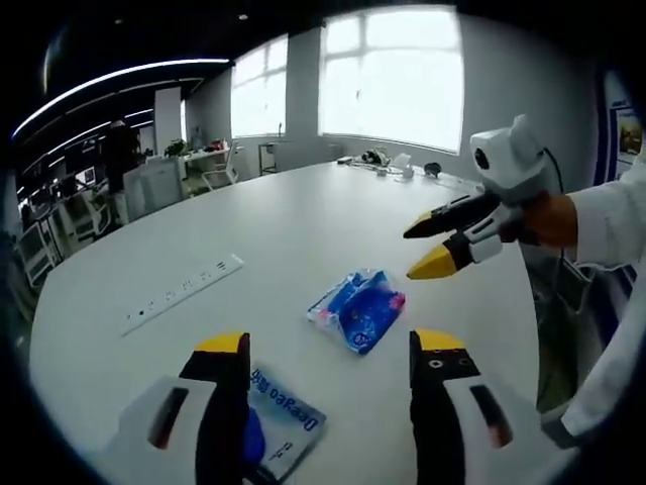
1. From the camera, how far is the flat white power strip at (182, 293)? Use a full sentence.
From the viewpoint of this photo, the flat white power strip at (182, 293) is 31 cm away.
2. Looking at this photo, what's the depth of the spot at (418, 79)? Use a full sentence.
The spot at (418, 79) has a depth from the camera of 159 cm.
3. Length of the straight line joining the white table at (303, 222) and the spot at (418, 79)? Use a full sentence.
As the crow flies, the white table at (303, 222) to the spot at (418, 79) is 215 cm.
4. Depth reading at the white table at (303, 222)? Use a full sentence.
Relative to the camera, the white table at (303, 222) sits at a depth of 57 cm.
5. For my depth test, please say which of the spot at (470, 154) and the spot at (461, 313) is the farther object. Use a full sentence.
Comparing the spot at (470, 154) with the spot at (461, 313), the object at greater depth is the spot at (470, 154).
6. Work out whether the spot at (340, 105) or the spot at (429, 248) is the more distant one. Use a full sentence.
Comparing how far the spot at (340, 105) and the spot at (429, 248) are from the camera, the farther is the spot at (340, 105).
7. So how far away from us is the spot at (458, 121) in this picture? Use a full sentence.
The camera sees the spot at (458, 121) at a depth of 157 cm.
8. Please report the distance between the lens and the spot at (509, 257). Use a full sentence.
The spot at (509, 257) is at a depth of 44 cm.
